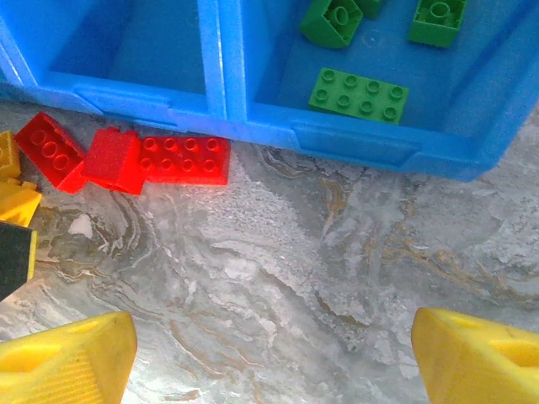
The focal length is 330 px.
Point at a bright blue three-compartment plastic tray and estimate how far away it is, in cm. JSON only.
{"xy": [221, 67], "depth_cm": 17.6}
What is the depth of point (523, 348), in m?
0.070
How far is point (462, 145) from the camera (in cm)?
17.7
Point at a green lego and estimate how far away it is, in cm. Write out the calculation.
Location: (341, 93)
Endpoints: (314, 87), (402, 108)
Size in pixels = sqrt((402 - 314)^2 + (108 - 87)^2) = 90 px
Actual size: about 6.2 cm
Depth = focal length * actual size / size in pixels = 330 * 6.2 / 90 = 22.7 cm
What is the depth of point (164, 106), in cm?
21.1
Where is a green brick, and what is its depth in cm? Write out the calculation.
Location: (436, 23)
Endpoints: (414, 15), (459, 25)
Size in pixels = sqrt((459 - 414)^2 + (25 - 15)^2) = 46 px
Actual size: about 3.2 cm
Depth = focal length * actual size / size in pixels = 330 * 3.2 / 46 = 23.0 cm
